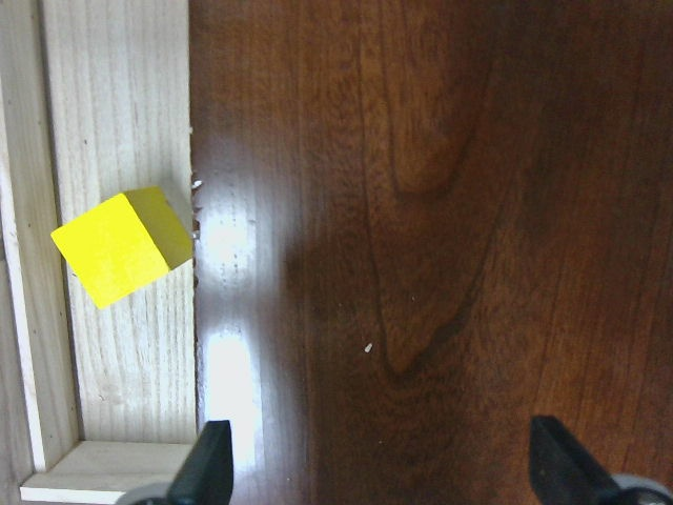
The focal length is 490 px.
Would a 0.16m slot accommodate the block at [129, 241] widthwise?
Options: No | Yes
Yes
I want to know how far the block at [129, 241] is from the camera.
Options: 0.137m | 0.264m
0.264m
